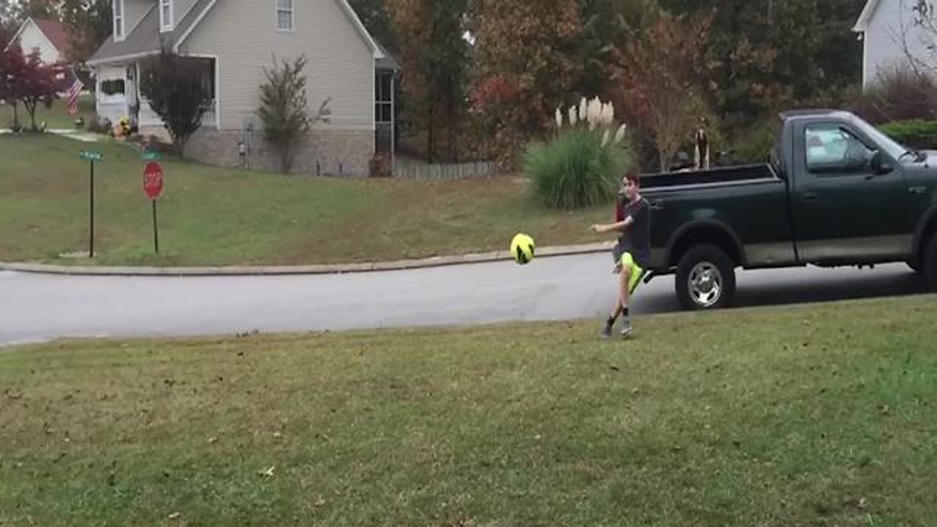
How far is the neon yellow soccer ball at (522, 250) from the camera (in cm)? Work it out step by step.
Edges: (522, 232), (522, 264)
Real span ≈ 30.0 cm
Span in the image = 264 - 232 = 32 px
Focal length ≈ 1110 px
Depth = focal length * real span / span in the image = 1110 * 30.0 / 32 = 1040.6 cm
